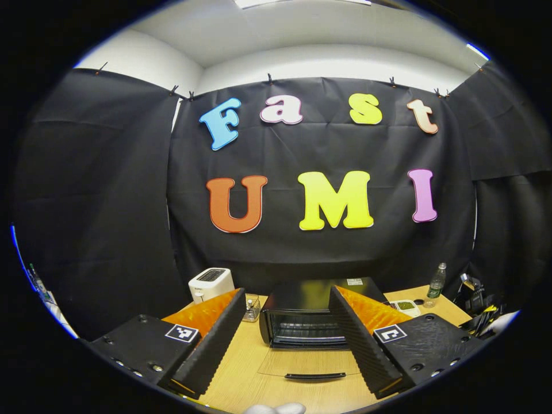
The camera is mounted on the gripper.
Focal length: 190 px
Query: Can you tell how far point (x=430, y=217) is from the camera? (in cm)
Result: The camera sees point (x=430, y=217) at a depth of 64.2 cm.
Query: How far does the black electric oven at (x=301, y=313) lie from the point of view of this shot? (in cm)
Result: The distance between the lens and the black electric oven at (x=301, y=313) is 34.2 cm.
Query: Depth of the white toaster at (x=210, y=283) from the viewer? (in cm)
Result: The white toaster at (x=210, y=283) has a depth from the camera of 55.4 cm.
Query: Depth comparison between point (x=403, y=256) and point (x=295, y=345): which is farther?
Result: In terms of distance to the camera, between point (x=403, y=256) and point (x=295, y=345) the larger belongs to point (x=403, y=256).
Query: Which one is closer up, point (x=295, y=310) or point (x=392, y=142)?
Result: Checking point (x=295, y=310) against point (x=392, y=142), the one with less depth is point (x=295, y=310).
Query: Distance between the black electric oven at (x=301, y=313) and the white toaster at (x=210, y=283) please
(in cm)
Result: distance from the black electric oven at (x=301, y=313) to the white toaster at (x=210, y=283) is roughly 35.6 cm
